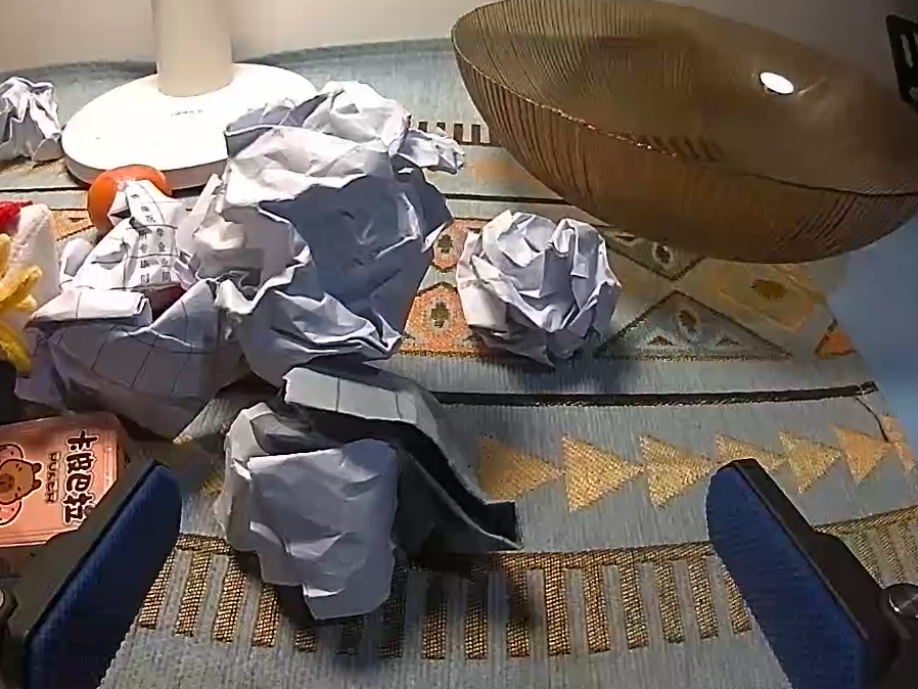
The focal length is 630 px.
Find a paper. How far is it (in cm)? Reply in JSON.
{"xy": [536, 281], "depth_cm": 20.5}
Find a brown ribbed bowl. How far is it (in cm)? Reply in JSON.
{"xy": [633, 105], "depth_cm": 39.2}
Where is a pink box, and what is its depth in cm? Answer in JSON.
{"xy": [25, 479], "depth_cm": 14.1}
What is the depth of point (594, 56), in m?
0.401
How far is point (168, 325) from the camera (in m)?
0.154
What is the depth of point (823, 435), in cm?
19.5
